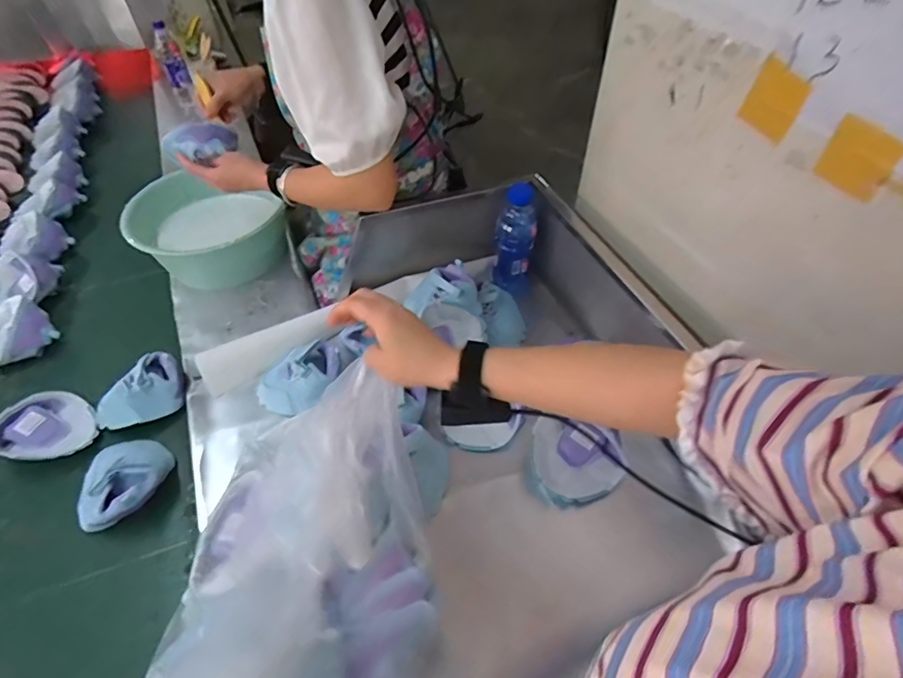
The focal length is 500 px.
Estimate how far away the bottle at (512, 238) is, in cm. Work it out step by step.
Edge pixels: (524, 182), (506, 291)
True size ~ 19.5 cm
Size in pixels = sqrt((524 - 506)**2 + (291 - 182)**2) = 110 px
Depth = focal length * true size / size in pixels = 500 * 19.5 / 110 = 88.6 cm
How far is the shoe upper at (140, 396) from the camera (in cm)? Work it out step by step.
Edge pixels: (96, 407), (184, 382)
True size ~ 14.5 cm
Size in pixels = sqrt((184 - 96)**2 + (407 - 382)**2) = 91 px
Depth = focal length * true size / size in pixels = 500 * 14.5 / 91 = 79.7 cm
